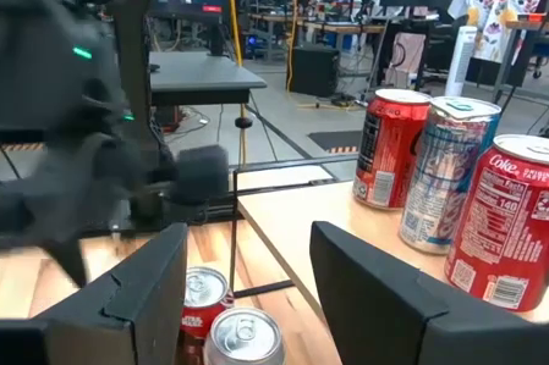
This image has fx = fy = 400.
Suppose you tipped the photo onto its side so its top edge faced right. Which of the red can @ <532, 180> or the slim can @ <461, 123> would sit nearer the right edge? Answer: the slim can
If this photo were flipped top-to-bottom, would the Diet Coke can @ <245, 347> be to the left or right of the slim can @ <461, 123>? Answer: left
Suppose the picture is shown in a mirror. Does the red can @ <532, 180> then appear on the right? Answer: no
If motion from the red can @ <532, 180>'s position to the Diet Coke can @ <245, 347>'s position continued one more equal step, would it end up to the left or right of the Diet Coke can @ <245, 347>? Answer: left
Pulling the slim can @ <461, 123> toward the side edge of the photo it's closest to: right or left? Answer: right
